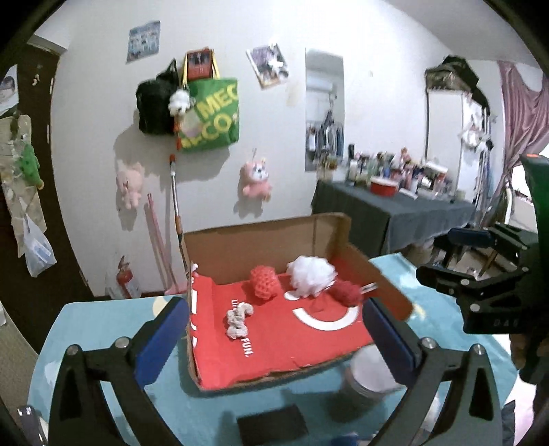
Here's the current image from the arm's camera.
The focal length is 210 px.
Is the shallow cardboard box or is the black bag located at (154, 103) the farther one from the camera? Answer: The black bag
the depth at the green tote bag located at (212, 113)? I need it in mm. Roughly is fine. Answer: Approximately 827 millimetres
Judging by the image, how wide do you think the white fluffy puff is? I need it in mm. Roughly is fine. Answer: Approximately 89 millimetres
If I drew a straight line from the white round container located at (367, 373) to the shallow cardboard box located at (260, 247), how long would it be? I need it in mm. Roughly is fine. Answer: Approximately 331 millimetres
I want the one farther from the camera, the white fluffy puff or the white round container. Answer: The white fluffy puff
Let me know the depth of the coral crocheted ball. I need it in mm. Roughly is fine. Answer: Approximately 391 millimetres
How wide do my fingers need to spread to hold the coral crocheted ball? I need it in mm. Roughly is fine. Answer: Approximately 52 millimetres
